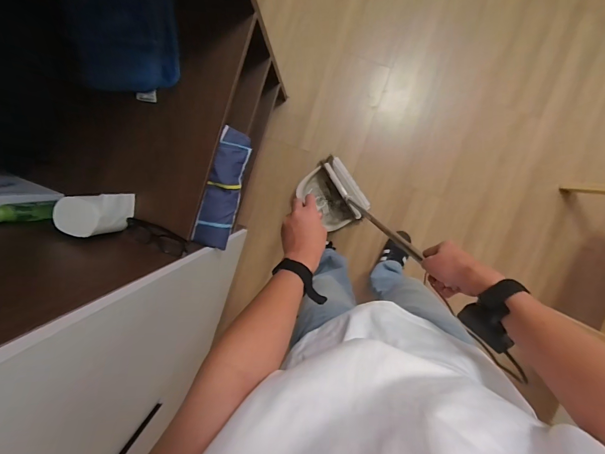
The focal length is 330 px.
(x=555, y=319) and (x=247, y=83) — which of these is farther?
(x=247, y=83)

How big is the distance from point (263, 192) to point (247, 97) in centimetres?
52.8

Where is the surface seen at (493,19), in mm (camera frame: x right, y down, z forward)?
(706, -767, 1216)

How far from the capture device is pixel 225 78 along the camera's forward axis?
68.5cm

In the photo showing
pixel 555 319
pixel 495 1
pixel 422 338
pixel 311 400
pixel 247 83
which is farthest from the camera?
pixel 495 1

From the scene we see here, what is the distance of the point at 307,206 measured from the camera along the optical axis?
57.6 cm

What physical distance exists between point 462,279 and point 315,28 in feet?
3.966

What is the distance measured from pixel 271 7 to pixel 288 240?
1135 millimetres

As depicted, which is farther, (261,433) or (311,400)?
(311,400)

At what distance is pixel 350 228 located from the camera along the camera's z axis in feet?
4.543

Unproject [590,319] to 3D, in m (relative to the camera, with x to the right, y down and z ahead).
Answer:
(1.099, 0.353, 1.256)

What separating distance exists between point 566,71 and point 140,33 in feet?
4.713

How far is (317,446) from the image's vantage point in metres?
0.249

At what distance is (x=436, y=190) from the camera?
1.333m

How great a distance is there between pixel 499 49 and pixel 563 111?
13.64 inches

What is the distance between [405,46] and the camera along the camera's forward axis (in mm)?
1253

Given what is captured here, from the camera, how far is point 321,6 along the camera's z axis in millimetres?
1273

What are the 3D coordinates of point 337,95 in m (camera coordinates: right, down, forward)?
(0.140, -0.525, 1.314)

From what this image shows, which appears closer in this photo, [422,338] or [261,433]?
[261,433]

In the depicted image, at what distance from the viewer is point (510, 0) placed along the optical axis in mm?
1212

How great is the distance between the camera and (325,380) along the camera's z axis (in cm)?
31.9

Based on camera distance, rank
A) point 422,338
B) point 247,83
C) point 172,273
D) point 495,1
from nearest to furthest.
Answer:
point 422,338, point 172,273, point 247,83, point 495,1

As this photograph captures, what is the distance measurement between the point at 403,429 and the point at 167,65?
719mm
